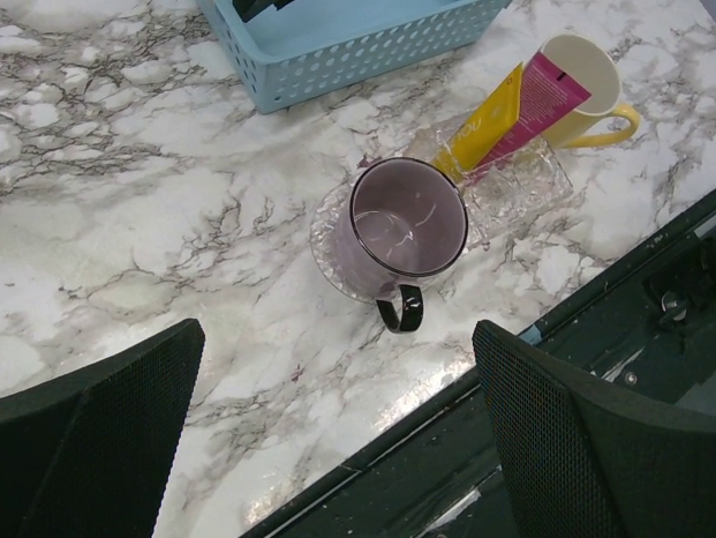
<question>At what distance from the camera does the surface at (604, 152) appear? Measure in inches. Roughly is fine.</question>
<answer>It's roughly 20 in from the lens.</answer>
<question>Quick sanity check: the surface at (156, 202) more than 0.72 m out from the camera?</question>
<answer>nope</answer>
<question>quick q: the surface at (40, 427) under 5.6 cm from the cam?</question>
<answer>nope</answer>
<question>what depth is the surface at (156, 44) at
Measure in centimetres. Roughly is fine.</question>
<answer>40 cm from the camera.</answer>
